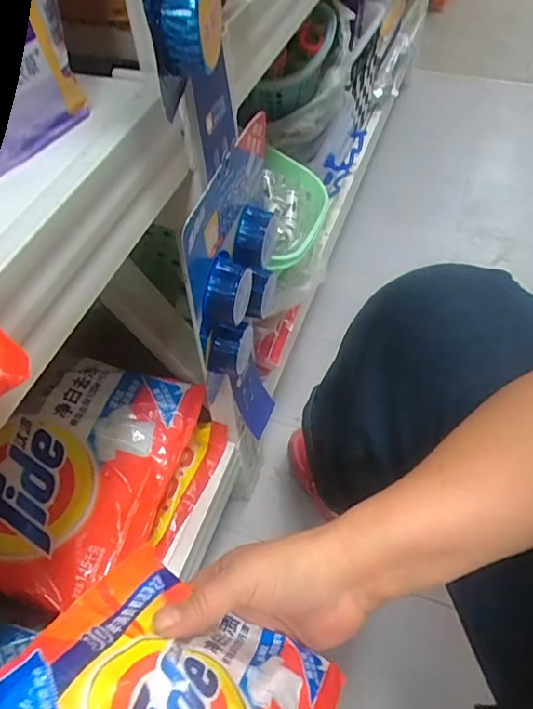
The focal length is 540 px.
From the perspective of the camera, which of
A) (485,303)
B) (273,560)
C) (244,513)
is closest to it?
(273,560)

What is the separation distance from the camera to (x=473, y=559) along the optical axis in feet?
1.04

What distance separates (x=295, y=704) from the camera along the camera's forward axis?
303 mm

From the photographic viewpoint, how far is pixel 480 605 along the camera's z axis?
15.86 inches

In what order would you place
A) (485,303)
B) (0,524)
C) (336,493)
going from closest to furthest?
1. (485,303)
2. (0,524)
3. (336,493)

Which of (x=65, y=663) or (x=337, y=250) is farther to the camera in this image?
(x=337, y=250)

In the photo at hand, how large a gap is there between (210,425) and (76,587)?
0.792 feet

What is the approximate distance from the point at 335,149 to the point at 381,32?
1.255 feet

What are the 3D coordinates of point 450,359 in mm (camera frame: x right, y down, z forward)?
(128, 3, 377)

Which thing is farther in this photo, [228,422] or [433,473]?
[228,422]

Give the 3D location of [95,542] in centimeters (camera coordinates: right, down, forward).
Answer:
(-16.3, 18.0, 51.2)

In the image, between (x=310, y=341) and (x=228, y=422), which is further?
(x=310, y=341)

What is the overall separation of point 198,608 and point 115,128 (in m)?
0.28

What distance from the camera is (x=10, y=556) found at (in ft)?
1.63

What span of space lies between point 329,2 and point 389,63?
53.7 centimetres

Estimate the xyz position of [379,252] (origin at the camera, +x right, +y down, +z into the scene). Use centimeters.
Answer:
(22.5, -20.4, 109.1)

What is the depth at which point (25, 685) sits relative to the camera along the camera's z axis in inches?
9.90

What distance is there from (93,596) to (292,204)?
19.88 inches

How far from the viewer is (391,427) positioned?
407 mm

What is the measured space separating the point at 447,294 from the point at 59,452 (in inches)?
15.59

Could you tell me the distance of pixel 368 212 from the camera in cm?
111.7

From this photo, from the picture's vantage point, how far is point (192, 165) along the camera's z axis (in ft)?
1.26

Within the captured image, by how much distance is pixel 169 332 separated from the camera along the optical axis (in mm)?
600
